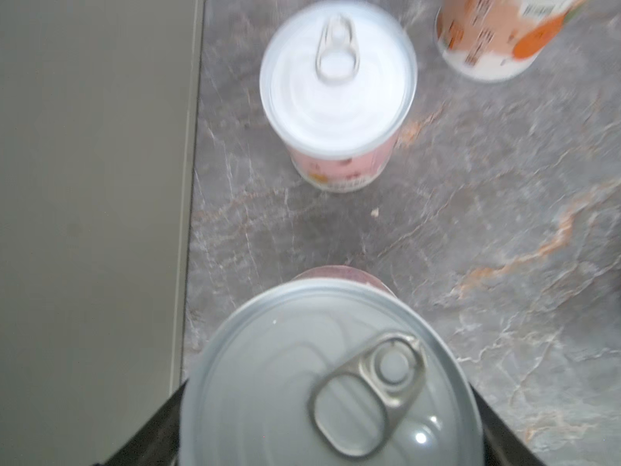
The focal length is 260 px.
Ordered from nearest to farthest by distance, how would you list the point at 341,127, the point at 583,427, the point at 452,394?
the point at 452,394
the point at 341,127
the point at 583,427

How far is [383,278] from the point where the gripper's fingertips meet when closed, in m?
0.089

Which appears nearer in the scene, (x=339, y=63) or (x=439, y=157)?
(x=339, y=63)

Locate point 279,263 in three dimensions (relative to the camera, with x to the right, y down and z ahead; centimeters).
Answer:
(-2.0, 1.9, 18.2)

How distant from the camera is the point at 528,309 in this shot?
0.157 m

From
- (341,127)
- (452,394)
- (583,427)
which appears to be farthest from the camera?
(583,427)

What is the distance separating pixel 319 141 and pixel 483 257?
0.127 meters

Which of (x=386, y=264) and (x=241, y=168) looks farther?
(x=241, y=168)

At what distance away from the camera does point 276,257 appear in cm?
18.3

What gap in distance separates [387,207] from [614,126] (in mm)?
157

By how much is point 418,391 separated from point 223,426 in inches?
1.89

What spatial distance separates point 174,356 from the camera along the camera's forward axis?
0.179 metres

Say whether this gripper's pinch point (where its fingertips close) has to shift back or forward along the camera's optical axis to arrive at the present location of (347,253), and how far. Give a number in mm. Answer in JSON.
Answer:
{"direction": "forward", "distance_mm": 80}

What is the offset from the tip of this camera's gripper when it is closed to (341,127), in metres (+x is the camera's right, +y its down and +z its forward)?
(0.011, -0.094, 0.027)

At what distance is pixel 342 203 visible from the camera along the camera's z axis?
7.09 inches

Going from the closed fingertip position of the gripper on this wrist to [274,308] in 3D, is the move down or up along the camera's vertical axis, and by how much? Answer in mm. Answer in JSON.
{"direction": "up", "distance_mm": 29}

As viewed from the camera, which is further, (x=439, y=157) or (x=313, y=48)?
(x=439, y=157)

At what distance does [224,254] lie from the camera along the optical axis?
188 mm

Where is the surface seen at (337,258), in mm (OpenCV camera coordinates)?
(19, 15, 177)

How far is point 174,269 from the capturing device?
17.9 cm

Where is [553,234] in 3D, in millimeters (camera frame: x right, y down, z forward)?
(155, 1, 159)

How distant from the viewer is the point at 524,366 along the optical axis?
0.507 feet

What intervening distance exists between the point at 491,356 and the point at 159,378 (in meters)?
0.203

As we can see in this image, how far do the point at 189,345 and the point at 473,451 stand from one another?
6.80 inches

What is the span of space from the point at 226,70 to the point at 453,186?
0.185 meters

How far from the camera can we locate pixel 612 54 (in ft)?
0.536

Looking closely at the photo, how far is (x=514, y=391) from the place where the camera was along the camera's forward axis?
0.154 metres
